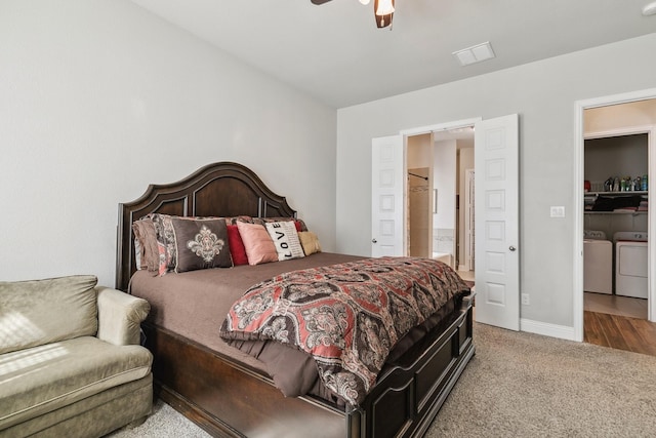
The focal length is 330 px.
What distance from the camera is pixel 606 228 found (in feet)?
17.5

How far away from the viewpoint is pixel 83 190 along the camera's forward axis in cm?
232

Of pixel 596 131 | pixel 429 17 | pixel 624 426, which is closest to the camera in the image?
pixel 624 426

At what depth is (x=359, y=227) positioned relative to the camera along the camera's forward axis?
4680 millimetres

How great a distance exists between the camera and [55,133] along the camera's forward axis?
218 cm

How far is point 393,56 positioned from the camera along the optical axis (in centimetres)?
332

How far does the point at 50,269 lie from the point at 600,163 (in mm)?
7277

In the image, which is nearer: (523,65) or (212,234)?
(212,234)

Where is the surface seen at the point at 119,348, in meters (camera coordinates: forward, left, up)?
(1.80, 1.15, -0.71)

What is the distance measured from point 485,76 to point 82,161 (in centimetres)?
394

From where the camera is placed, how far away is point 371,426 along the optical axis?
4.33 ft

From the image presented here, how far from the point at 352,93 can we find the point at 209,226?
2749mm

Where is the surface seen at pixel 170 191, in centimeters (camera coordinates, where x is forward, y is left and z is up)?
(276, 132, 23)

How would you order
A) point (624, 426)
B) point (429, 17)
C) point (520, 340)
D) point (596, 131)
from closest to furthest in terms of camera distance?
point (624, 426), point (429, 17), point (520, 340), point (596, 131)

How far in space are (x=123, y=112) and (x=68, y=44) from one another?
51 cm

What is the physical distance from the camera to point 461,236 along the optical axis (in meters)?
7.15

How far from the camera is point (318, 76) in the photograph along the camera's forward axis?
12.4ft

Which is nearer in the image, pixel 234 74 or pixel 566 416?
pixel 566 416

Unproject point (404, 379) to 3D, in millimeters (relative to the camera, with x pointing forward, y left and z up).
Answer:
(1570, -366, -766)

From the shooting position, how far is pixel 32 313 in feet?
5.86

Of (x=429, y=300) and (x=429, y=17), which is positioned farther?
(x=429, y=17)

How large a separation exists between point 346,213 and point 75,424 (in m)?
3.70

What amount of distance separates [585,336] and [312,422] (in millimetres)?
3267
